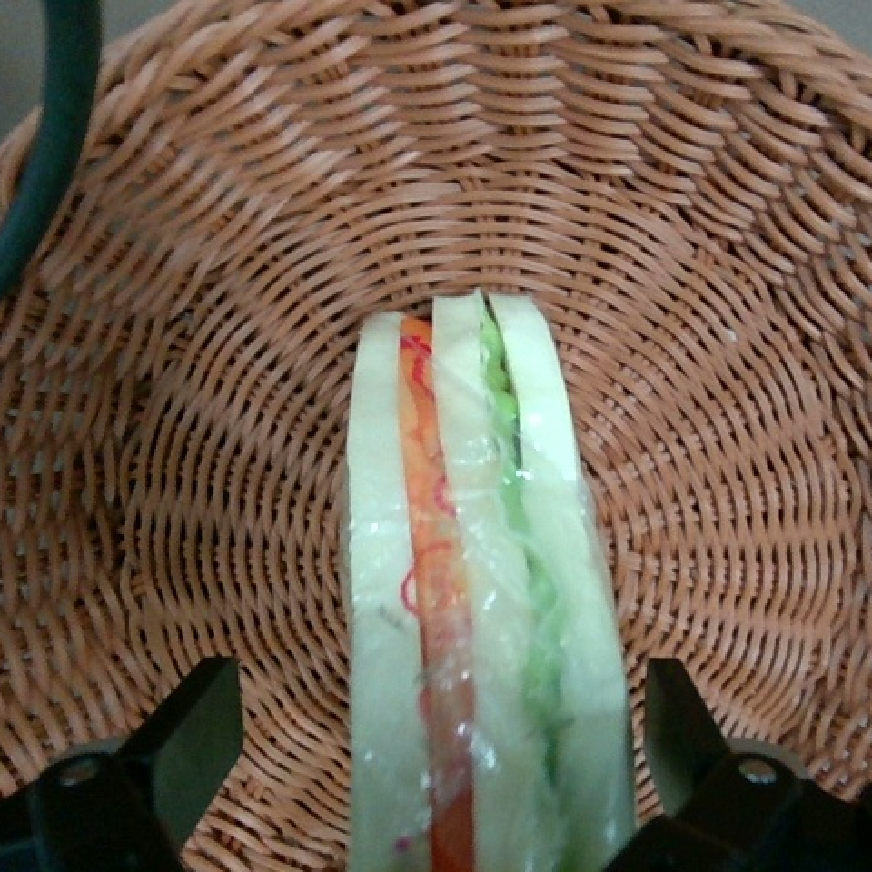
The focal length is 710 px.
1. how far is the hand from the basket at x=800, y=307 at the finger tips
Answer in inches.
It's 5.4in.
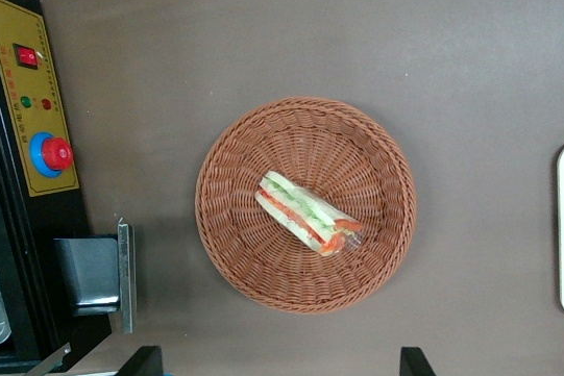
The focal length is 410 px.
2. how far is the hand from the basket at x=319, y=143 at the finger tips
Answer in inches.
It's 16.6in.
